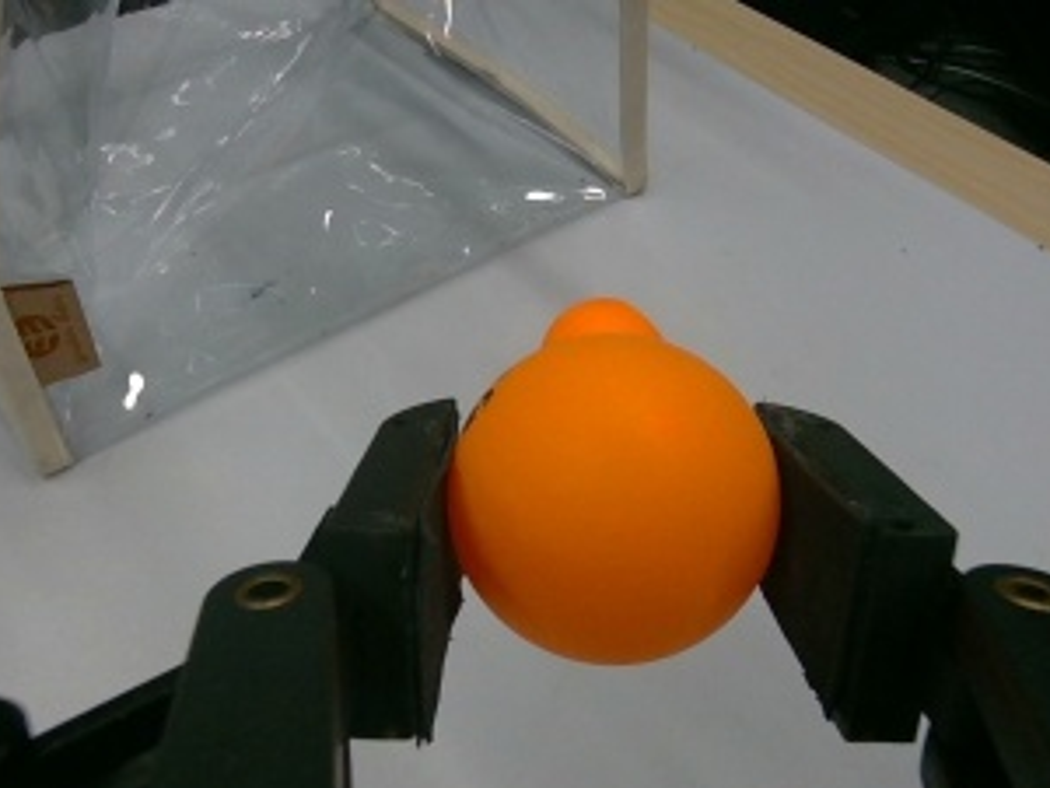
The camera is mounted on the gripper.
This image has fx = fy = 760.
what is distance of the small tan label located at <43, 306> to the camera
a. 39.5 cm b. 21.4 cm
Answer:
b
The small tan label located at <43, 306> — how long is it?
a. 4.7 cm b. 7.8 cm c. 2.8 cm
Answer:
c
